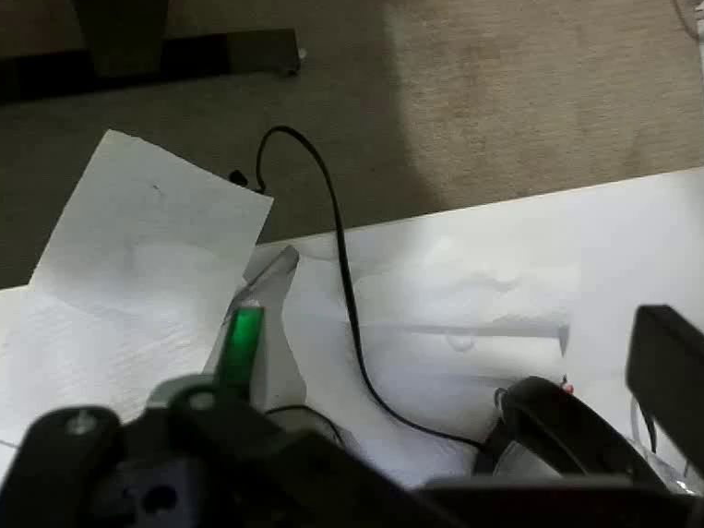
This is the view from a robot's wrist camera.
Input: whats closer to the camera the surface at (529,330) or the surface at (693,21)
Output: the surface at (529,330)
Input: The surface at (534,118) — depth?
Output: About 5.3 ft.
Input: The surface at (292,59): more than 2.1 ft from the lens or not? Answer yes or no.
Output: Yes.
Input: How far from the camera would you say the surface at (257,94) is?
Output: The surface at (257,94) sits about 4.6 ft away.
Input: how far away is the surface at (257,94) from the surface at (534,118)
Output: Close to 2.2 ft.
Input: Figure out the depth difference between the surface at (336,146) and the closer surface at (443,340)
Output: 2.7 ft, approximately.
